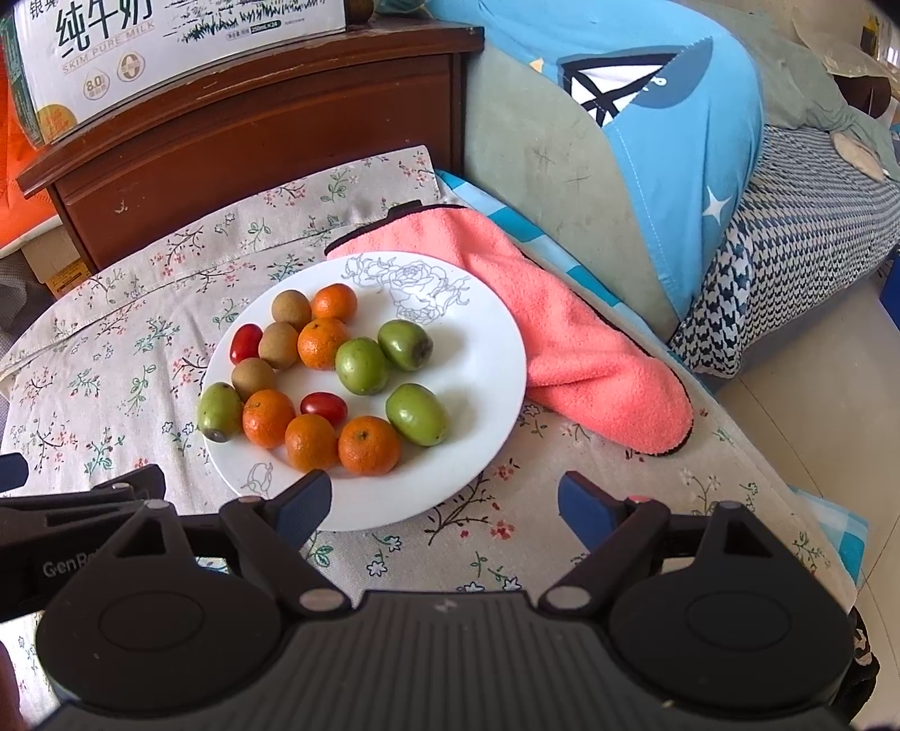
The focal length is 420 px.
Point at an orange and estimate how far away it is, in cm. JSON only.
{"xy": [370, 442], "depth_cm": 19.9}
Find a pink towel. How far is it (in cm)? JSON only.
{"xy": [589, 371], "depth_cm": 22.6}
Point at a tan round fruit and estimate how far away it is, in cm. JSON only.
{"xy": [279, 338], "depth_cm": 24.8}
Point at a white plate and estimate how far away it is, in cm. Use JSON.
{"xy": [476, 369], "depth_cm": 24.8}
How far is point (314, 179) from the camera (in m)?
0.37
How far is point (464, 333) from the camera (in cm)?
26.5
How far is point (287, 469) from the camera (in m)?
0.22
